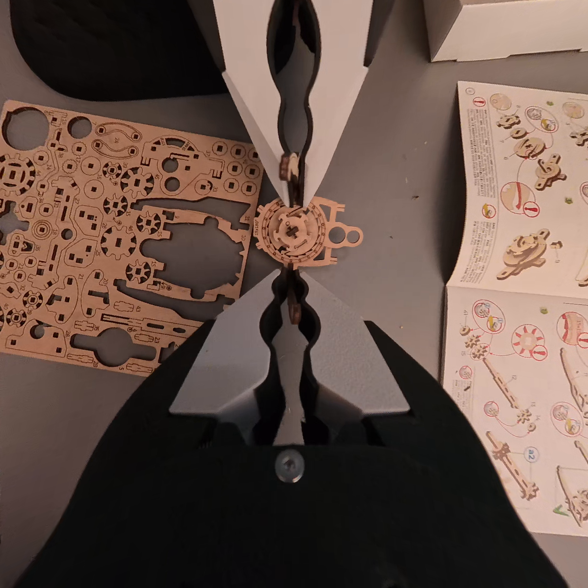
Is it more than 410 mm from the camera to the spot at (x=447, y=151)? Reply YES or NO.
NO
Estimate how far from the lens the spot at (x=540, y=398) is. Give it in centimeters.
Maybe 16.3 cm.
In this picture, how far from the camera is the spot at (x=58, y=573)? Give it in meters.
The depth is 0.040 m.
